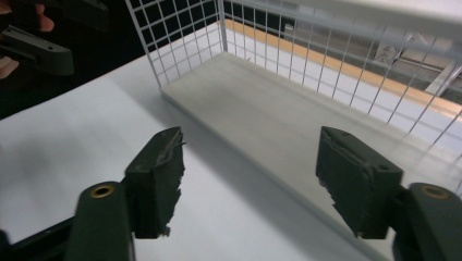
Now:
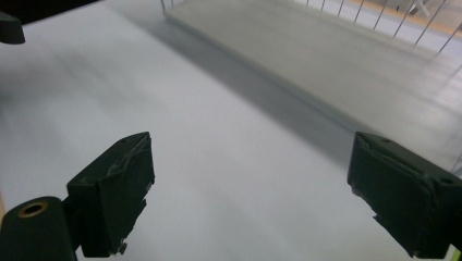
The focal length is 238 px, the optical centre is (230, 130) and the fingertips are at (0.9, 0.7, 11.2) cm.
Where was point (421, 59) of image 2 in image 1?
[371, 131]
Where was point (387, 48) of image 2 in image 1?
[342, 118]
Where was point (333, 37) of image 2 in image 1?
[297, 109]
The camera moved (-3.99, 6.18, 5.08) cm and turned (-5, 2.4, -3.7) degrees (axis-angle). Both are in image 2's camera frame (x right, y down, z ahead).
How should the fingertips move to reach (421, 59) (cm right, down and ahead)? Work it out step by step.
Same point in image 1: (371, 131)
Lens distortion: small
Without the rotation = (371, 131) rotated by (5, -2.4, 3.7) degrees = (358, 119)
Disparity in x = 358 - 421 = -63 px
Pixels from centre = 358 - 230 = 128 px
Depth = (focal length * move right - pixels from centre * move ahead) / disparity = (238 * (-3.99) - 128 * 5.08) / (-63) = (-949.62 - 650.24) / (-63) = -1599.86 / (-63) = 25.4 cm
Right of the camera ≈ 20.6 cm
Down from the camera ≈ -7.7 cm
From the fingertips = (right, down, depth) - fingertips = (20.6, -7.7, 25.4) - (0.9, 0.7, 11.2) = (19.7, -8.4, 14.2) cm
Would closing now pinch that exact spot? no
